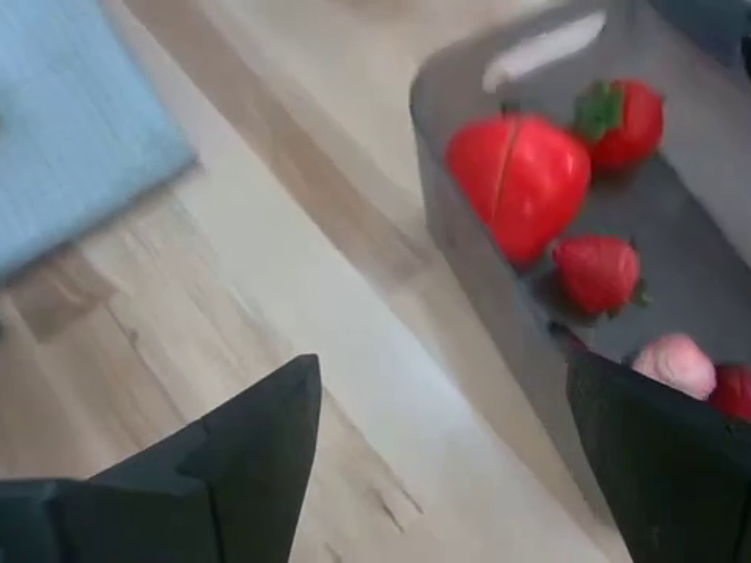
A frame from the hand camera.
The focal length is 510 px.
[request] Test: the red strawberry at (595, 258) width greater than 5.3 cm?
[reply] No
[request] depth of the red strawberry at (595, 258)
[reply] 20.4 cm
